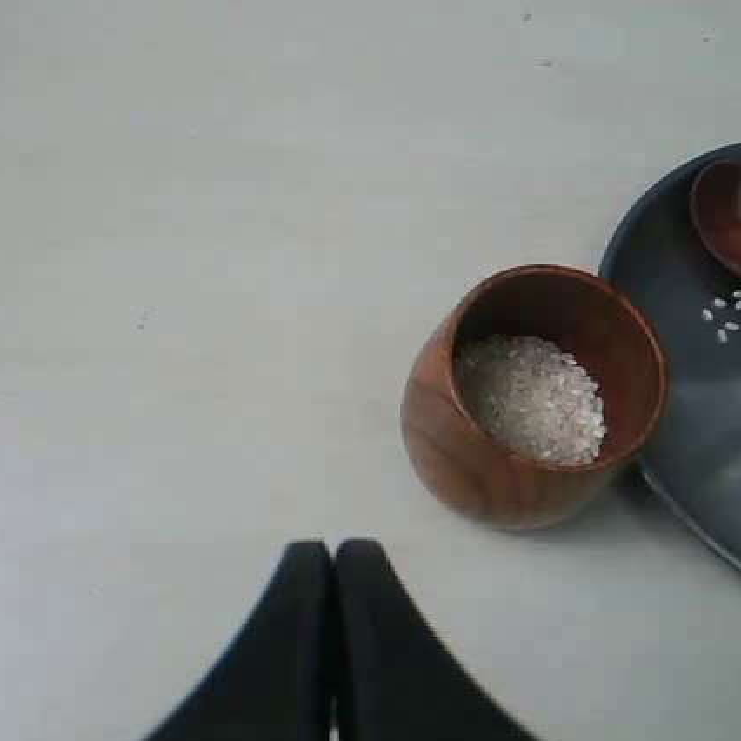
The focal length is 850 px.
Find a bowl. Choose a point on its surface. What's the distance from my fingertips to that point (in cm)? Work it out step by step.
Where the fingertips would meet: pixel (334, 606), depth ≈ 12.0 cm
Bowl: pixel (512, 491), depth ≈ 25.3 cm
Forward = object depth - fingertip depth = 25.3 - 12.0 = 13.3 cm
Right of the fingertips ≈ 5.4 cm
Down from the fingertips ≈ 0.1 cm
Distance = √(forward² + right² + down²) = √(13.3² + 5.4² + 0.1²) = 14.4 cm
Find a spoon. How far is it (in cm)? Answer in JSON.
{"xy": [740, 218], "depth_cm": 35.9}
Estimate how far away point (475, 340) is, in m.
0.30
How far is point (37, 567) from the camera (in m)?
0.29
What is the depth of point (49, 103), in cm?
36.5
